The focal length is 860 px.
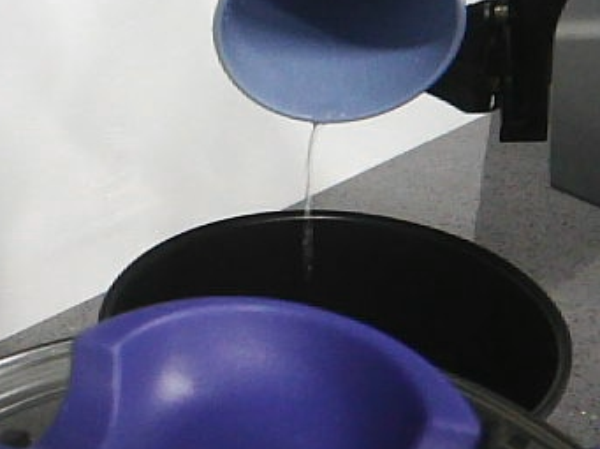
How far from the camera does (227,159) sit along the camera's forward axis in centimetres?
62.5

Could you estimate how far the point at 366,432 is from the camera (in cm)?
10.9

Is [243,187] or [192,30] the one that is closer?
[192,30]

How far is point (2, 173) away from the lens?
490 mm

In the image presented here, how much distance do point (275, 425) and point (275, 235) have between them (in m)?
0.288

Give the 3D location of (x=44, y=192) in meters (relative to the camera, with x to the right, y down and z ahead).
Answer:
(-0.154, -0.019, 0.517)

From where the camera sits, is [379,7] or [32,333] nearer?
[379,7]

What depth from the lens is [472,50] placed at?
33.5 centimetres

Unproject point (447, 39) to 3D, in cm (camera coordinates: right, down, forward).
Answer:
(5.3, -6.7, 32.3)

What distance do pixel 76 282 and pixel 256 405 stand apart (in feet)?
1.536

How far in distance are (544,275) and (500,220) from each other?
0.085 m

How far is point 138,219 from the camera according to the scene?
0.580 metres

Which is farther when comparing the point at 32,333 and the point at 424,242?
the point at 32,333

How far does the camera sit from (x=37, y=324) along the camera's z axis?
54.8cm

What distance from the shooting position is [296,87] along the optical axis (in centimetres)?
34.2

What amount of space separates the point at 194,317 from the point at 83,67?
419 millimetres

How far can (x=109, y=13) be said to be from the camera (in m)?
0.508
